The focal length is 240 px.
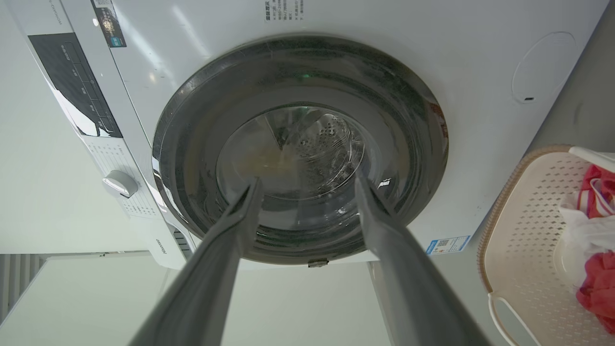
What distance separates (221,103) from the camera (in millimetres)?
320

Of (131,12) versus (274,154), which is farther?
(274,154)

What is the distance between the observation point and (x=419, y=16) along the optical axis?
319 mm

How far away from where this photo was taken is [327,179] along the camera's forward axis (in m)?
0.52

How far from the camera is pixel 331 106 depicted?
0.34 meters

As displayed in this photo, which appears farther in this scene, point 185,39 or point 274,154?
point 274,154

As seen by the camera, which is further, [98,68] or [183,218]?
[183,218]

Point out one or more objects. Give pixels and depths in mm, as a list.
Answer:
- basket (523, 216): 413 mm

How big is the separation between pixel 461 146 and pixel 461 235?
0.966 ft

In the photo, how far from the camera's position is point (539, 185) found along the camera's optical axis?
0.37m

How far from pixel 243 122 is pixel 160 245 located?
0.39m

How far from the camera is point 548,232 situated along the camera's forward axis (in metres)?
0.41

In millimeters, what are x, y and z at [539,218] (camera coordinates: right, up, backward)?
(421, -86, -409)

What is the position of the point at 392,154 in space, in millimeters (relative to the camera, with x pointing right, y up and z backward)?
(150, 28, -408)

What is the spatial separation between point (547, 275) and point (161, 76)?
2.463 ft

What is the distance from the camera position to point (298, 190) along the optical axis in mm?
528

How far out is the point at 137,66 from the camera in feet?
1.09

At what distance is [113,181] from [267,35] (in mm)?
381
